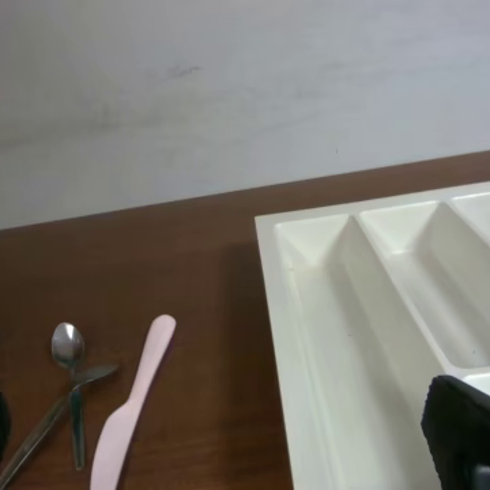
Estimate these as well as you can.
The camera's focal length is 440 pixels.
Sorting the pink knife near column 116, row 434 and the spoon near column 68, row 342 by pixel row counted from the top, smallest first, which ends up first in the list: the spoon near column 68, row 342 or the pink knife near column 116, row 434?
=> the spoon
From the camera's view, does the pink knife near column 116, row 434 add to the count of things on the gripper's right side?
=> no
Would the pink knife near column 116, row 434 mostly fit inside a crop of the image's right half?
=> no
